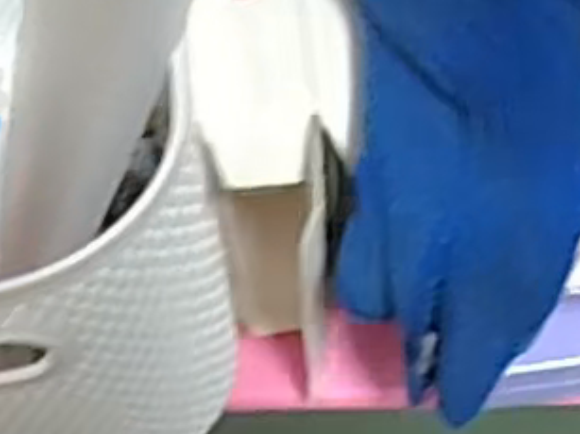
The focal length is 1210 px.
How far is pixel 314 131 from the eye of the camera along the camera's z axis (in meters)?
0.403

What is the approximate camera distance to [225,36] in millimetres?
424

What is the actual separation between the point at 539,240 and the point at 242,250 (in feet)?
0.417

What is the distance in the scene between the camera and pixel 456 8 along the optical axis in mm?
386

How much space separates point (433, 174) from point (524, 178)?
3.1 cm

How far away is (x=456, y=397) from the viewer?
1.350ft

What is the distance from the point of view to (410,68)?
1.236 ft

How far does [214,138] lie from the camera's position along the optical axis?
0.407 m

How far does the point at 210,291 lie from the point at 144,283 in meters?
0.059

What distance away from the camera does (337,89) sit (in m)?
0.405

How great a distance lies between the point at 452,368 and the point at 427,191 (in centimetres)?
7.1

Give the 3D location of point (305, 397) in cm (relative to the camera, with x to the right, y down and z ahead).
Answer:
(0.6, 6.8, 46.7)

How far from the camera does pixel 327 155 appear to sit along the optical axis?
405 mm

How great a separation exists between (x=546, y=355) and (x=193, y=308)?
0.429ft

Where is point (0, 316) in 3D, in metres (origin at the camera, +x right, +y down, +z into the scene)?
(-0.078, 0.027, 0.340)

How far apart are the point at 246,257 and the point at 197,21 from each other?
9.4cm

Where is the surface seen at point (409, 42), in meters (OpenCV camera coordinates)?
(0.038, -0.055, 0.380)

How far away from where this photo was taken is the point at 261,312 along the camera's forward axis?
1.539ft
